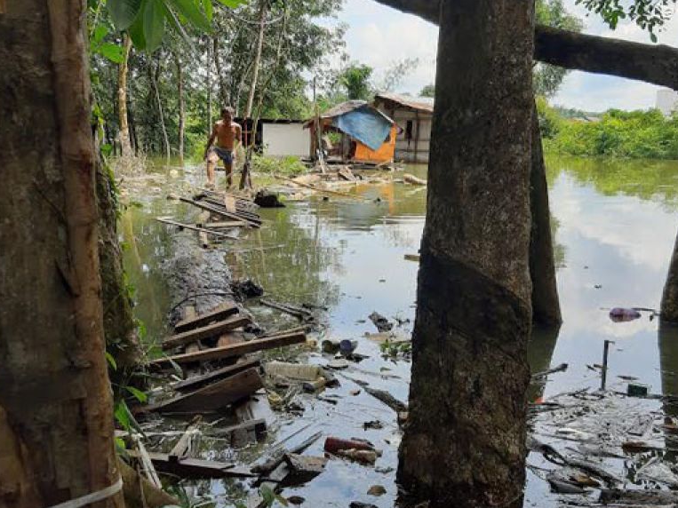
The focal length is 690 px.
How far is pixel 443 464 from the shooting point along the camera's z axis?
3.93m

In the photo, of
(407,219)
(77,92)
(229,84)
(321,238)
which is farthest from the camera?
(229,84)

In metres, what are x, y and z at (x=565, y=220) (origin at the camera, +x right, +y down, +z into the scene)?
(5.43, -0.80, 16.09)

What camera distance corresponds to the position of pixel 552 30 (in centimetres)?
425

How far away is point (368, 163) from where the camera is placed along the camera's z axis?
102 feet

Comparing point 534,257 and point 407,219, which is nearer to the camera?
point 534,257

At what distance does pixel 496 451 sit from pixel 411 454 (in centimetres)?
53

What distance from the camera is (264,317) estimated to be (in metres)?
8.31

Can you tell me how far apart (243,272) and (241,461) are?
6.10 metres

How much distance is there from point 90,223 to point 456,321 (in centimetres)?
242

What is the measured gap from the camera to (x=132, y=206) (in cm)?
1605

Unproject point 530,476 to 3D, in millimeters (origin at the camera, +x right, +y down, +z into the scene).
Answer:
(1284, 1499, 4468)

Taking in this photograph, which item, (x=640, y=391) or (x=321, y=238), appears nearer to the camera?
(x=640, y=391)

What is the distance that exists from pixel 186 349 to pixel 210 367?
0.62 m

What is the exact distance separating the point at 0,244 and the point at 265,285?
8.33 m

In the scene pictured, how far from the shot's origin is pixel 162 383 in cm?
592

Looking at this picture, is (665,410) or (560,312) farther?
(560,312)

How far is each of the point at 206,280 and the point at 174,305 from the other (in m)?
0.58

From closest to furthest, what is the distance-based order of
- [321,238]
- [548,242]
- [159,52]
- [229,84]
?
[548,242], [321,238], [159,52], [229,84]

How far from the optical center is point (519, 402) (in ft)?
12.6

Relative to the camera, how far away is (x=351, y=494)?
423 cm

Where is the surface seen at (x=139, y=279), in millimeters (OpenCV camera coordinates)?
(-2891, 379, 10257)

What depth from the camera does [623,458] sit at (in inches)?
186
